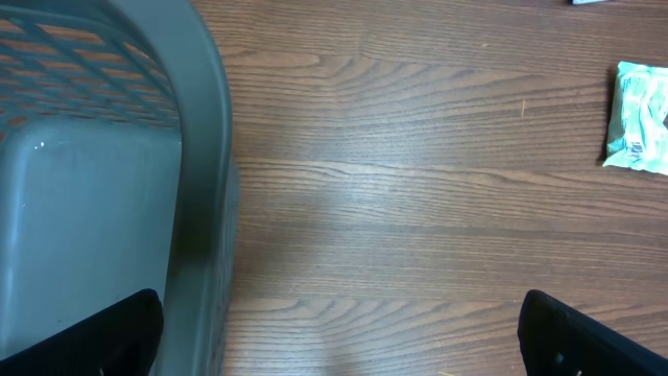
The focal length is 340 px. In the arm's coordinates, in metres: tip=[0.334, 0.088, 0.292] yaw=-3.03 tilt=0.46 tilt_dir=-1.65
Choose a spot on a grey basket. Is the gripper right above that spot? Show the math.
Grey basket: pixel (119, 172)
Going straight down, the gripper lands at: (309, 217)
Error right in the image ≈ -0.204 m
Error up in the image ≈ 0.049 m
Image right, in the arm's axes = (cos(yaw), sin(yaw)) = (cos(-3.03), sin(-3.03)) = (-0.994, -0.111)
Image up, in the arm's axes = (-sin(yaw), cos(yaw)) = (0.111, -0.994)
Move = error right × image right + error up × image up = -0.204 × (-0.994, -0.111) + 0.049 × (0.111, -0.994) = (0.208, -0.026) m
Goal = tip + move = (0.334, 0.088) + (0.208, -0.026) = (0.542, 0.062) m
Distance to move = √(0.208² + (-0.026)²) = 0.210 m
Lined up (within 0.02 m)? 0.210 ≥ 0.02, so no
